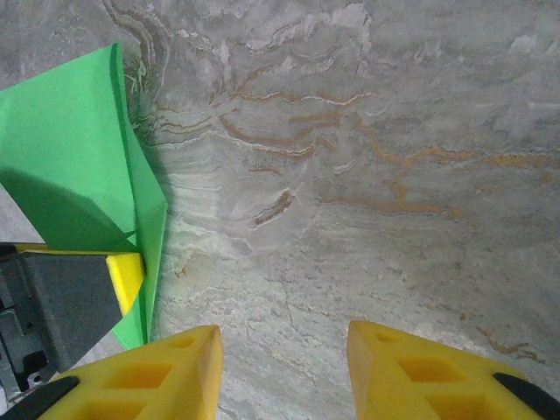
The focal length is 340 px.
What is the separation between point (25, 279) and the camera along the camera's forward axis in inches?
6.00

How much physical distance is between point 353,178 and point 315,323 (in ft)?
0.196

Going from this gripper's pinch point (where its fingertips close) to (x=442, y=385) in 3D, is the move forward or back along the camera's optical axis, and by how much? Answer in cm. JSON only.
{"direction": "back", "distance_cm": 3.3}

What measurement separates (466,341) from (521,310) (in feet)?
0.059

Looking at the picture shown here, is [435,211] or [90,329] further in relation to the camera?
[90,329]

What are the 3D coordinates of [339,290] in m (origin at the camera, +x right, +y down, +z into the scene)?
(0.021, 0.029, 0.126)

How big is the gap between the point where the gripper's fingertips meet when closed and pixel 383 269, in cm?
4.2

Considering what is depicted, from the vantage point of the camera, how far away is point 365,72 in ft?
0.357

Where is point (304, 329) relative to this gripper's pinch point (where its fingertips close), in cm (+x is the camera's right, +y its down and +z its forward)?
(0.9, 1.3, 4.6)

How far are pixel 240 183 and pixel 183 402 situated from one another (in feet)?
0.334

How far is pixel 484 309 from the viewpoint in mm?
96

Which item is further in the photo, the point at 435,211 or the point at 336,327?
the point at 336,327

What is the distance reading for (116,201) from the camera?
0.203 metres

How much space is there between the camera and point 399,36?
101 mm

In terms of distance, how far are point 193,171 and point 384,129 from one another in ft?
0.330

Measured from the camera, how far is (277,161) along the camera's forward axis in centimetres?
13.7

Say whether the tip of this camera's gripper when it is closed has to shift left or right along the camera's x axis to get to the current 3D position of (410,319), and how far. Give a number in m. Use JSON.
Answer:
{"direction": "right", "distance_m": 0.041}

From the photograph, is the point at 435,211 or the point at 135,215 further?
the point at 135,215

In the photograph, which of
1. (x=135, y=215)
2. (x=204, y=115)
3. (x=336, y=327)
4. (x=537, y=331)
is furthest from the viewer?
(x=135, y=215)

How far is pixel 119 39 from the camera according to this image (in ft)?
0.663

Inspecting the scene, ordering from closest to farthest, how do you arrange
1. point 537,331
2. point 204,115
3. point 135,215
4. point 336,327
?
1. point 537,331
2. point 336,327
3. point 204,115
4. point 135,215

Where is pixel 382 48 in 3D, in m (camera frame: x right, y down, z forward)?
(0.031, -0.050, 0.105)

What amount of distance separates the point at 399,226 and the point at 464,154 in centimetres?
2.8

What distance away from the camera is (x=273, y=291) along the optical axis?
5.81 inches

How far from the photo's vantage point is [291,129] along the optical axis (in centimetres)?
13.0

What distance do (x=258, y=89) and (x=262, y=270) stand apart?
0.076 meters

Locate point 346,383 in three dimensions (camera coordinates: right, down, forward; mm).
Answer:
(25, 66, 130)
